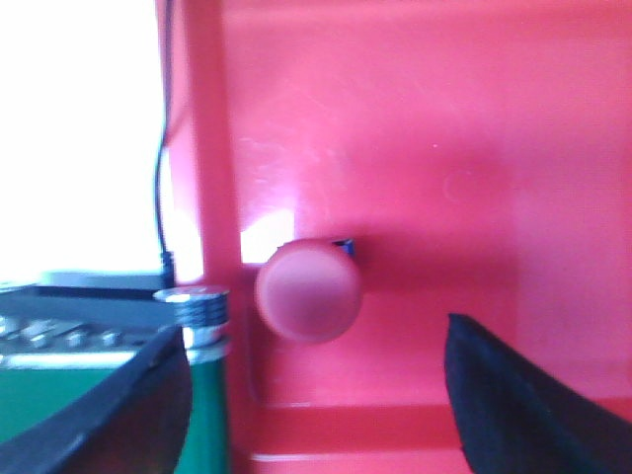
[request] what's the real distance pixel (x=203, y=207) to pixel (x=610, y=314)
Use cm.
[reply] Approximately 20.3 centimetres
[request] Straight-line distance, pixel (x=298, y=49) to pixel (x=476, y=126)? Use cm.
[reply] Approximately 9.5 centimetres
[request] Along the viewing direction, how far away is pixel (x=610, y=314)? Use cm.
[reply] Approximately 23.9 centimetres
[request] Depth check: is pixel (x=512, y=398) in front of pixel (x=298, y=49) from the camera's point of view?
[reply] Yes
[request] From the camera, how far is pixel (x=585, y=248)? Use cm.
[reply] Approximately 23.9 centimetres
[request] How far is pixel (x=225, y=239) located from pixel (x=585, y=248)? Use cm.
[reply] Approximately 17.5 centimetres
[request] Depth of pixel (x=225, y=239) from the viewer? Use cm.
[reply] Approximately 23.5 centimetres
